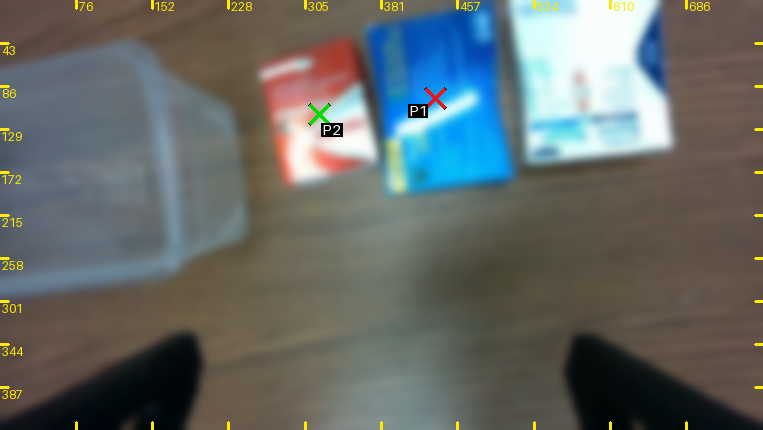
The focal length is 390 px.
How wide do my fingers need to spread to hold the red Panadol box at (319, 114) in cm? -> 7.0 centimeters
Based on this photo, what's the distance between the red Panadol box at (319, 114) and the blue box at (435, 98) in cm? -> 7.8 centimeters
